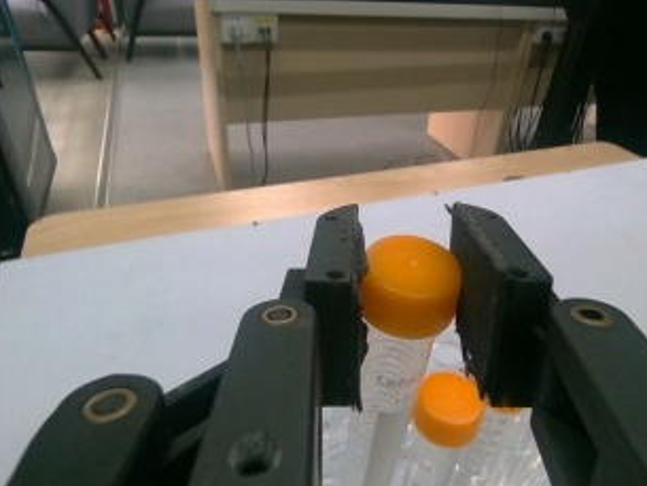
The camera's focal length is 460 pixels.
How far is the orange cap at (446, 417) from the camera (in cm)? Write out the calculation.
Physical size ≈ 2.2 cm
Opposite edges: (437, 444), (460, 376)
Size in pixels = √((460 - 437)² + (444 - 376)²) = 72 px
Distance from the camera = focal length × physical size / size in pixels = 460 × 2.2 / 72 = 14.1 cm
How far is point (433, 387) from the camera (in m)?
0.141
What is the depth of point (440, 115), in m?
2.343
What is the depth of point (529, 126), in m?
1.899
